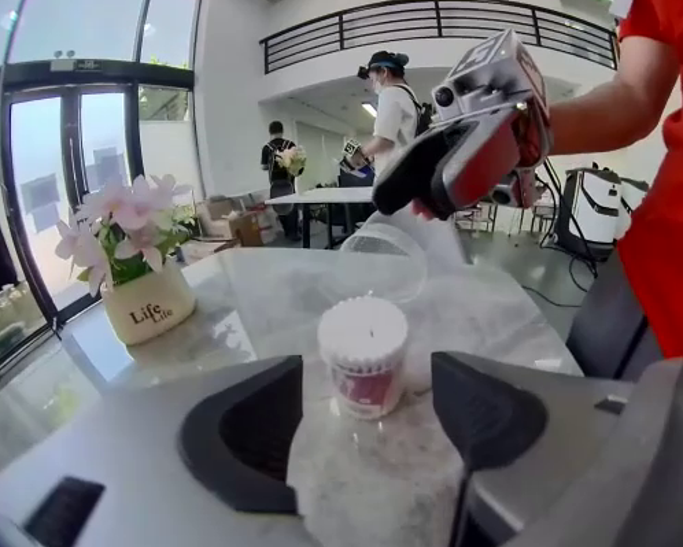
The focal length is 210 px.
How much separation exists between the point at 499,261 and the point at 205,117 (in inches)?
148.60

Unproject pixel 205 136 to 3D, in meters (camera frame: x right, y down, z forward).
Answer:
(-1.770, -1.696, 2.051)

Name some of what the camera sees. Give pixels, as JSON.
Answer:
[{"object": "container", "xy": [364, 354]}]

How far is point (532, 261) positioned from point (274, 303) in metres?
2.391

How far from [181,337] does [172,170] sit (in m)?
2.925

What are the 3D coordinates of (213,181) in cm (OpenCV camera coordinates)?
(-170.2, -117.2, 233.5)

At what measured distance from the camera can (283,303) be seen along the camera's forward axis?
258mm

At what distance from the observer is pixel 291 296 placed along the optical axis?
0.270 meters

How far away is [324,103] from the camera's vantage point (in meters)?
3.463

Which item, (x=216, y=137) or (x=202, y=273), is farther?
(x=216, y=137)

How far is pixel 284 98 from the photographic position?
9.415 ft

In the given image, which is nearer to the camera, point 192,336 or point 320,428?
point 320,428

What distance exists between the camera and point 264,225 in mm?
2654

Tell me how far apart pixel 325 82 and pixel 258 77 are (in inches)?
47.41

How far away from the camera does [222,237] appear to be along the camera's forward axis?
2.233 meters

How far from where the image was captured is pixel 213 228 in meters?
2.243

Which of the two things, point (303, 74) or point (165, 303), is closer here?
point (165, 303)

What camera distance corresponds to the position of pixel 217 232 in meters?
2.246
